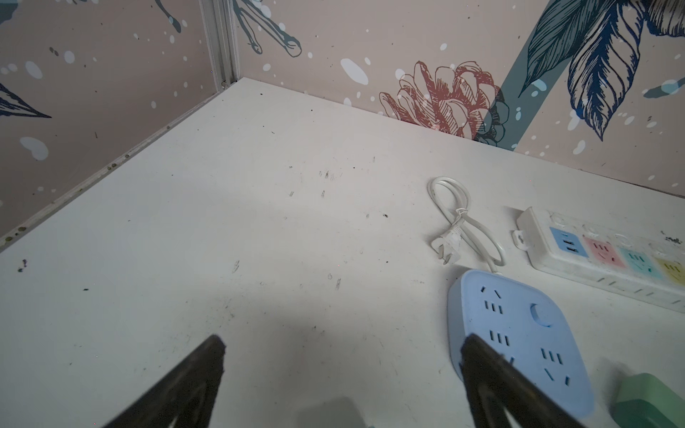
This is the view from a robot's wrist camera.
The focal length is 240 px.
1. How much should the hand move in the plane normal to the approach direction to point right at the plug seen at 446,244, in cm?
The alignment correction needed for the plug seen at 446,244 in the end effector's frame is 12.0 cm right and 6.6 cm down.
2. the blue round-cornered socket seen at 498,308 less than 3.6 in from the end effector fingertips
No
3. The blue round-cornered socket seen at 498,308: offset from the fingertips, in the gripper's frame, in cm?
In the gripper's frame, the offset from the fingertips to the blue round-cornered socket seen at 498,308 is 14.0 cm right, 8.1 cm down and 8.9 cm forward.
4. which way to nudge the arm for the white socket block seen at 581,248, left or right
Right, as far as I can tell.
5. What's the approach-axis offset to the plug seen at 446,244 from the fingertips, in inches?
6.3 in or so.
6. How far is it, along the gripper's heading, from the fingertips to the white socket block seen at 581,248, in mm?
167 mm ahead.
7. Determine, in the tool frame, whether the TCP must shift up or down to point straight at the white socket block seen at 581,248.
In the end effector's frame, pointing straight at the white socket block seen at 581,248 requires the gripper to move down.
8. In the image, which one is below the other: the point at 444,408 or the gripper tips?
The point at 444,408 appears below the gripper tips in the image.
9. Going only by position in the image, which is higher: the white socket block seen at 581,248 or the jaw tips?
In the image, the white socket block seen at 581,248 appears higher than the jaw tips.
